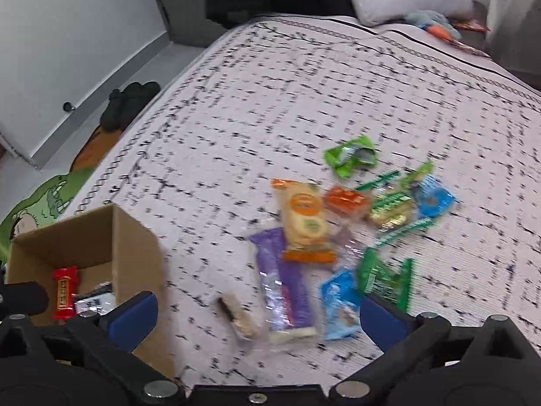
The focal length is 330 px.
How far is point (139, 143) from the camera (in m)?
0.427
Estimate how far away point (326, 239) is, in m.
0.288
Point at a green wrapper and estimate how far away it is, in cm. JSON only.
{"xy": [351, 155], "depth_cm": 33.5}
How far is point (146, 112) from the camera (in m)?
0.465
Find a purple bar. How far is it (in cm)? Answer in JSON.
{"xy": [283, 286], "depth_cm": 27.9}
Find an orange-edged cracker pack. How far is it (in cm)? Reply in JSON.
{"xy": [303, 221], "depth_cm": 29.5}
